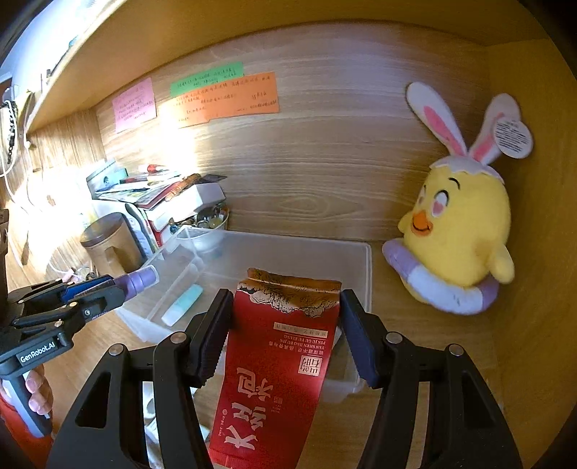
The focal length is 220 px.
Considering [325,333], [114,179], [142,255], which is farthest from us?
[114,179]

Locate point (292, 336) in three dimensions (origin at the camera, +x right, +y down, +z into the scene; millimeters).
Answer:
(4, 45, 97)

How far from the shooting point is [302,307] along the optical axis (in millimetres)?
102

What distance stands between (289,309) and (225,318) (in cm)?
3.1

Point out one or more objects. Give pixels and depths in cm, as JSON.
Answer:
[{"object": "mint tube", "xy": [181, 304], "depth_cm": 26.2}, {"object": "red foil pouch", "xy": [277, 360], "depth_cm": 9.4}, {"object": "yellow chick plush", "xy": [458, 235], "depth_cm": 16.4}]

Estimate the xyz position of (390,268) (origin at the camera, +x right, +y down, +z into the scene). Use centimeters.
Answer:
(15.5, 4.3, 29.8)

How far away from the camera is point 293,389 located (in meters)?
0.09

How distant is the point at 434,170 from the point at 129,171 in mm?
581

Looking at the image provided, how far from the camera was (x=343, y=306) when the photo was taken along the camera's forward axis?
10.4 centimetres

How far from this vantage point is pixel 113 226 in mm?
261

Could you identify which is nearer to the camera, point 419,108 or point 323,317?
point 323,317

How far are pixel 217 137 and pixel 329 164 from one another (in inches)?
7.31

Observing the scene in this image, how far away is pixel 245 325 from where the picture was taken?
10.2 cm

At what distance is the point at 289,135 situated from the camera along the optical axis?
0.987 feet

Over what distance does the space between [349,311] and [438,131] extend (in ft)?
0.85

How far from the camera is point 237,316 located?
4.12 inches

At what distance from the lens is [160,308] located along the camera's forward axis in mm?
254

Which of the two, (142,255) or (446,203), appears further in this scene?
(142,255)
